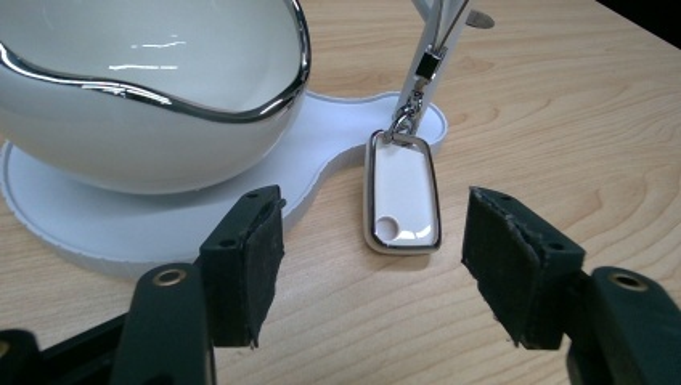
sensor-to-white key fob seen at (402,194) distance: 18.7 centimetres
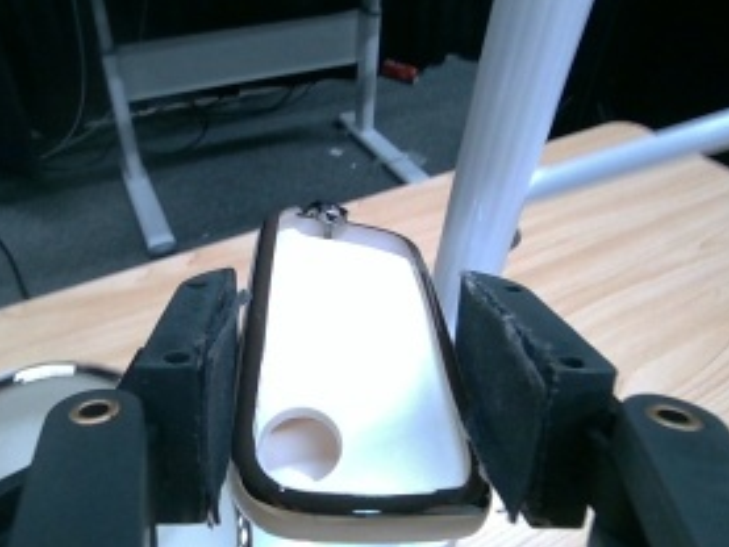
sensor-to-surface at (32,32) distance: 148.8 centimetres
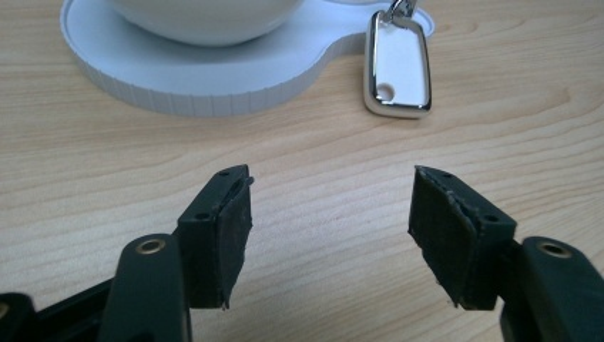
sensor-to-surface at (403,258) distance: 13.9 centimetres
